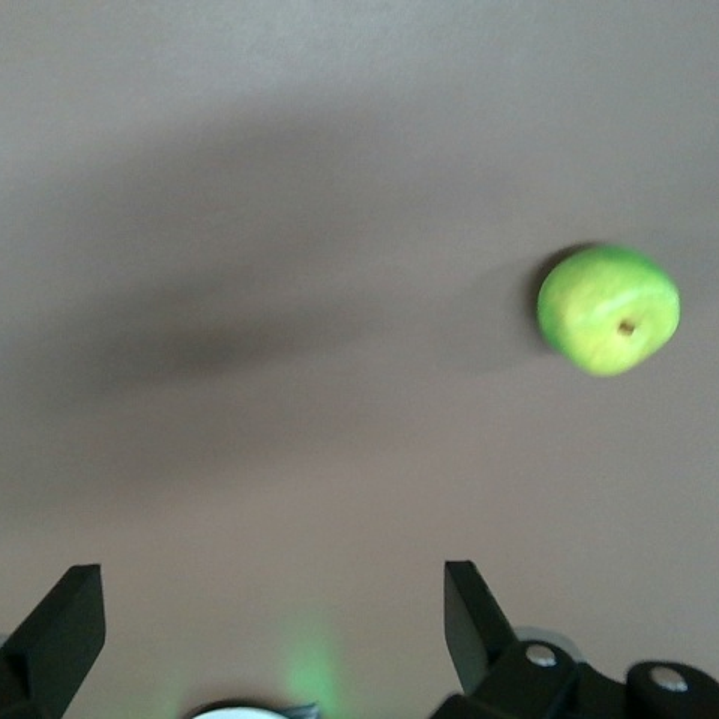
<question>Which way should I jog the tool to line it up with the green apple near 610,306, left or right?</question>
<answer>To line up with the green apple near 610,306, the gripper must shift right.</answer>
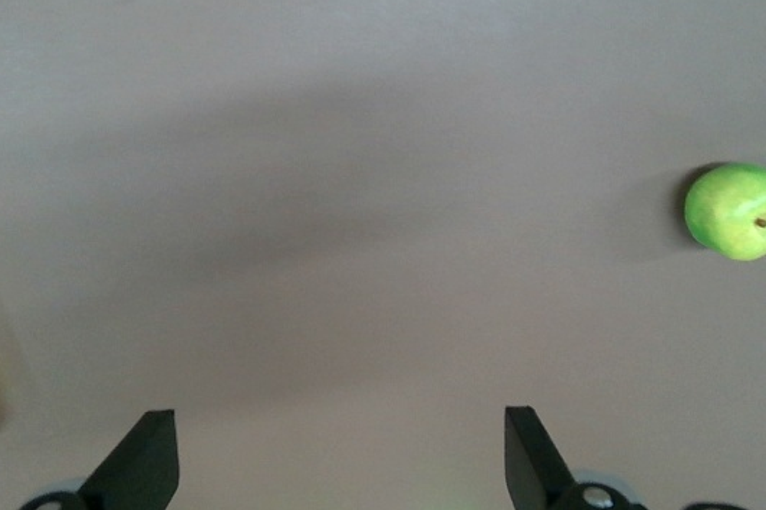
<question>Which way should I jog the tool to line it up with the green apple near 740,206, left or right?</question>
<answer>To line up with the green apple near 740,206, the gripper must shift right.</answer>
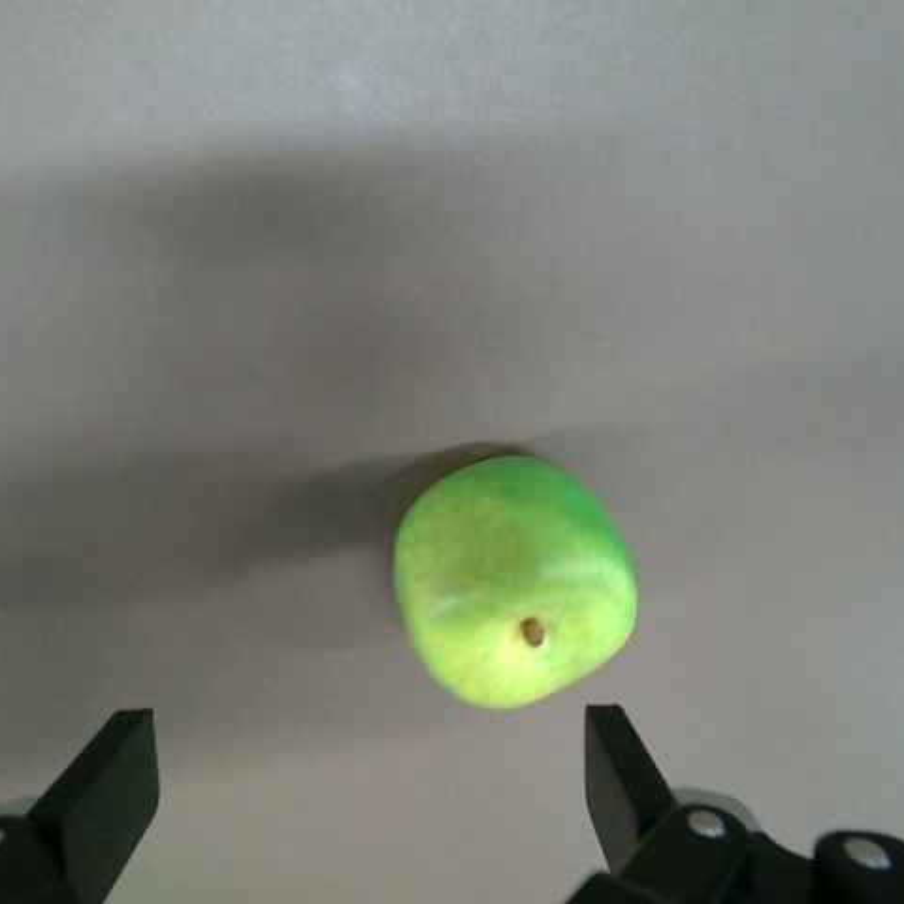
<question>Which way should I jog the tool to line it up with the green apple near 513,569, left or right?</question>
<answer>To line up with the green apple near 513,569, the gripper must shift right.</answer>
